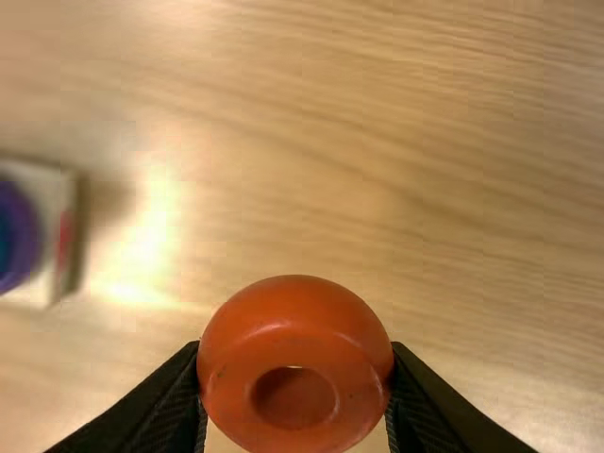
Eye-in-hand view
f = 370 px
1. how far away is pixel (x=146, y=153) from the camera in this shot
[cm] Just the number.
21.9
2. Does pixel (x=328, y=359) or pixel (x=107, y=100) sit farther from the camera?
pixel (x=107, y=100)
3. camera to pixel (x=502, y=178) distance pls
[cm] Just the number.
21.4
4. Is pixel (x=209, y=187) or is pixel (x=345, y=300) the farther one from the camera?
pixel (x=209, y=187)
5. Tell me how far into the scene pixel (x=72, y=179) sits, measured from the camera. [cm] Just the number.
22.0
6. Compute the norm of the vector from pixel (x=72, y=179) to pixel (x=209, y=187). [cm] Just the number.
8.3
